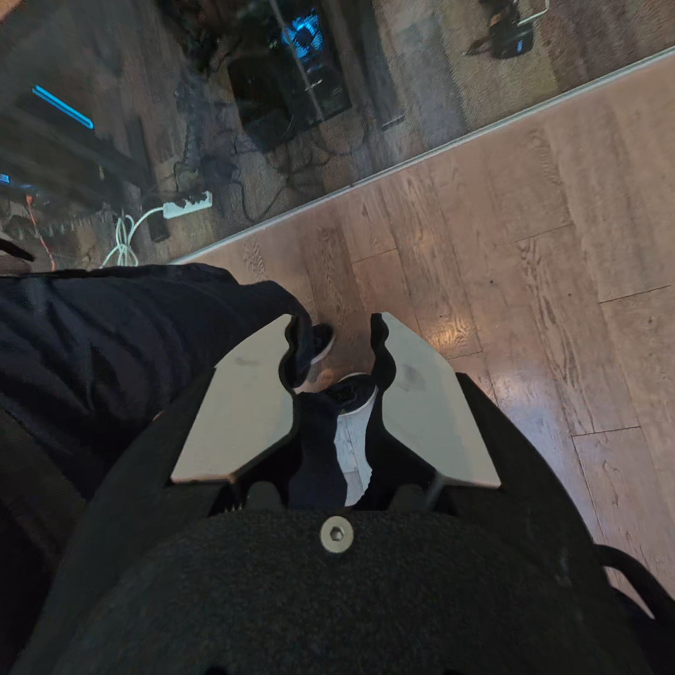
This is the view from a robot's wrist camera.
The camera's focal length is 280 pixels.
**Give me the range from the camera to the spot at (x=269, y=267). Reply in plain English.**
Looks like 110 cm.

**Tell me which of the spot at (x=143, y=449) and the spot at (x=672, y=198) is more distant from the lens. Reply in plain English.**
The farther one is the spot at (x=672, y=198).

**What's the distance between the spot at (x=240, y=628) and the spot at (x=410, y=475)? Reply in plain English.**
About 4 cm.

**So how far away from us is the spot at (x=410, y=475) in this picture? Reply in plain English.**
Looks like 7 cm.

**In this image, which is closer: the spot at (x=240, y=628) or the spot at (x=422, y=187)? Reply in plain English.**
The spot at (x=240, y=628) is closer to the camera.

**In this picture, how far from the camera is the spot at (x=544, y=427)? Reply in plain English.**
About 85 cm from the camera.

